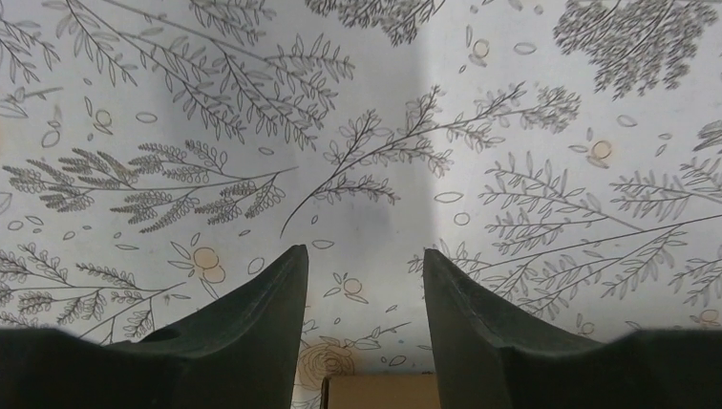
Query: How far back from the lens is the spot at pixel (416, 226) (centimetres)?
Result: about 17.2 cm
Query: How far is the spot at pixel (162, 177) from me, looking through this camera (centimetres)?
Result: about 16.7 cm
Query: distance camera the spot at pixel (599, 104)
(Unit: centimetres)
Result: about 15.7 cm
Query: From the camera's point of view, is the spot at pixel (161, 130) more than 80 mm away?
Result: yes
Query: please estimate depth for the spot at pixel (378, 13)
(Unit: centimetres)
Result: about 14.8 cm
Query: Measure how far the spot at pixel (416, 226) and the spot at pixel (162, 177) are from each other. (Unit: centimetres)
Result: about 10.5 cm
